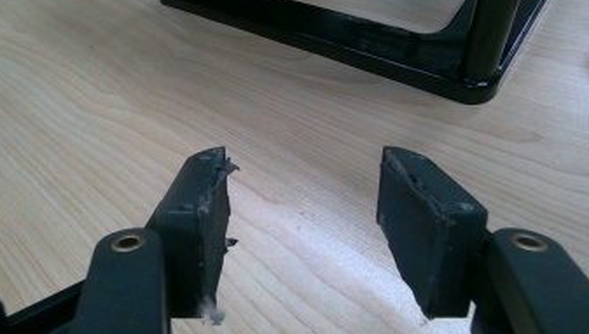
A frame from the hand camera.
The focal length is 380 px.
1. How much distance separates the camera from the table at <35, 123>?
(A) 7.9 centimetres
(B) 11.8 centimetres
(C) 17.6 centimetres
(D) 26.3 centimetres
D
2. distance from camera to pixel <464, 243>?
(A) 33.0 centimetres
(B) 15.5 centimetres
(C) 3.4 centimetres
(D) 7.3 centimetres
D
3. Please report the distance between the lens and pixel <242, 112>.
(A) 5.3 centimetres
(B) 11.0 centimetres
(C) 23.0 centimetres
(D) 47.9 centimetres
C
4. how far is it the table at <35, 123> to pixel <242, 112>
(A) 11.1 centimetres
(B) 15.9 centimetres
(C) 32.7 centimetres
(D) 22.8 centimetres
B
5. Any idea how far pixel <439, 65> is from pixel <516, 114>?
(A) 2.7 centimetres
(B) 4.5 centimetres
B
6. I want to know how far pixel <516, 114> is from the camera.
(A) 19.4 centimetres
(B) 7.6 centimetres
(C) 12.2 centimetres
A
